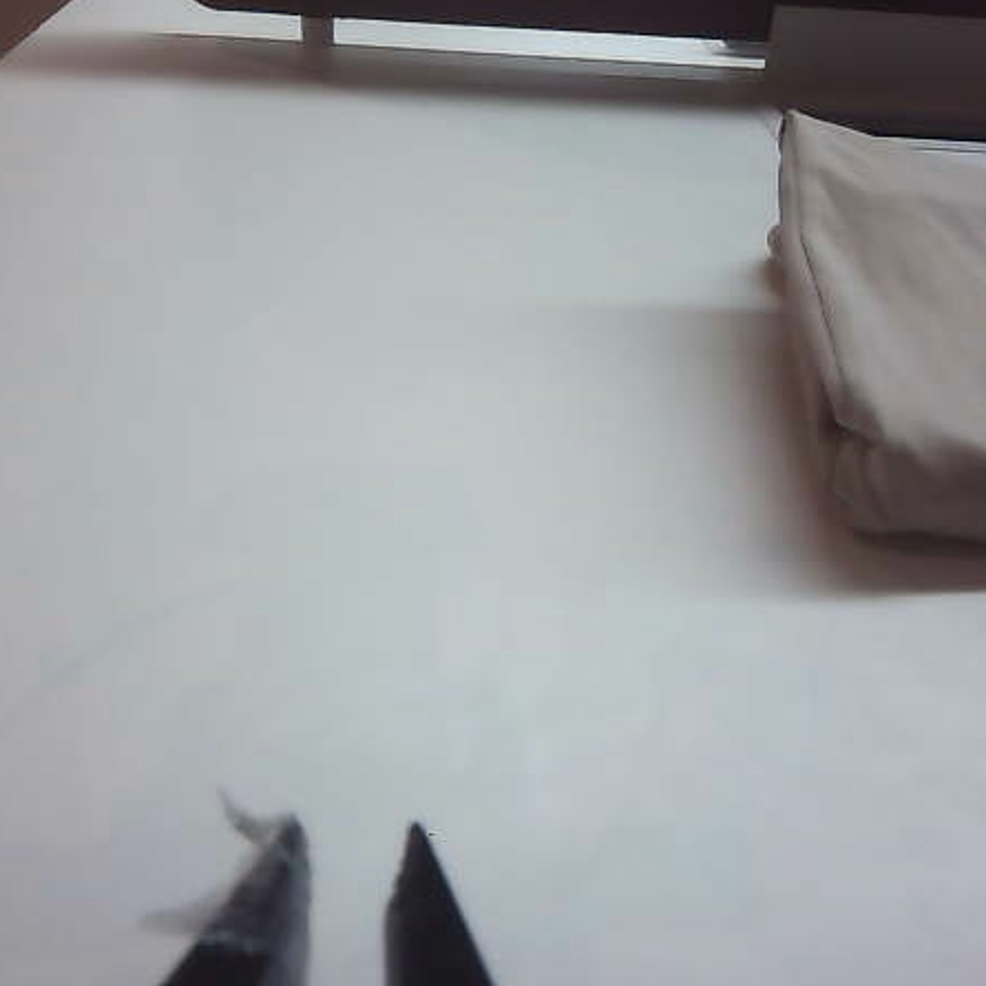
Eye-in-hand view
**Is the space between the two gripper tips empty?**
Yes, there is nothing held between them.

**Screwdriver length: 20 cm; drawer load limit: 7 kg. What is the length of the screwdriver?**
The screwdriver is 20 cm long.

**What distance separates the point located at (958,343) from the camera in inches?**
13.5 inches

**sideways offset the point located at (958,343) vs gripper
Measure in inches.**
7.1 inches right

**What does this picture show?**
Two dark, pointed gripper tips reach over a pale surface, with a folded beige-grey cloth on the right and a dark structure along the top.

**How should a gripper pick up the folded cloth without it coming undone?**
Grip all its layers together, gently.

